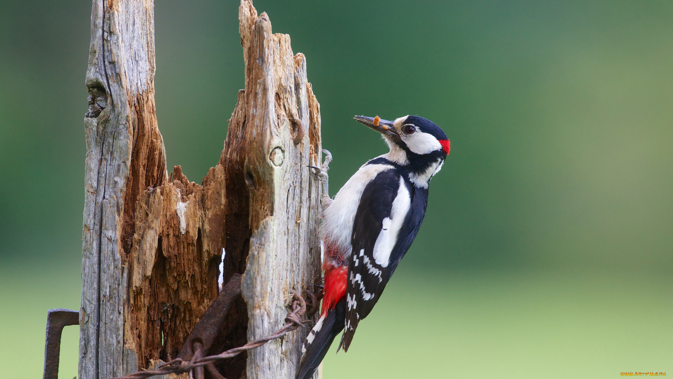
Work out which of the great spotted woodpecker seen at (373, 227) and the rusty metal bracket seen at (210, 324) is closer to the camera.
the rusty metal bracket
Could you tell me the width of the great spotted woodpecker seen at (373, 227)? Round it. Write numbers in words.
eight centimetres
